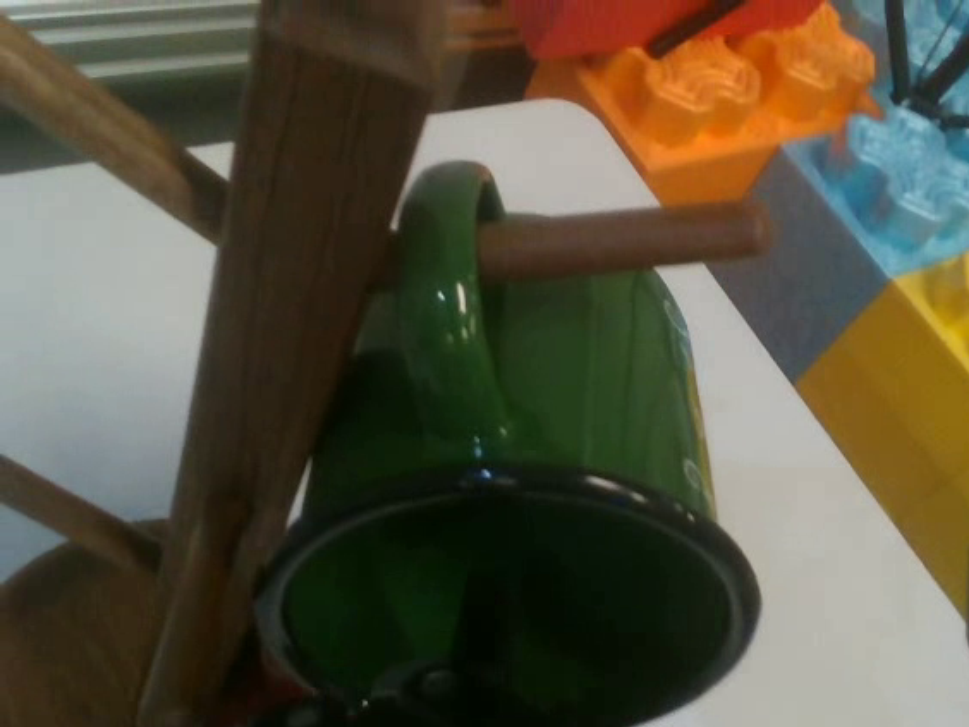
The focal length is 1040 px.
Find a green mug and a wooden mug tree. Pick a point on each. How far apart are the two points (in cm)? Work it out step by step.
Green mug: pixel (505, 523), depth ≈ 20.5 cm
Wooden mug tree: pixel (121, 643), depth ≈ 36.4 cm
Difference across the image ≈ 15.2 cm
Depth difference = 36.4 − 20.5 = 15.9 cm
Total distance = √(difference across the image² + depth difference²) = √(15.2² + 15.9²) = 22.0 cm
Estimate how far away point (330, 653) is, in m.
0.20
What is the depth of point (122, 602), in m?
0.37
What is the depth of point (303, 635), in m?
0.19
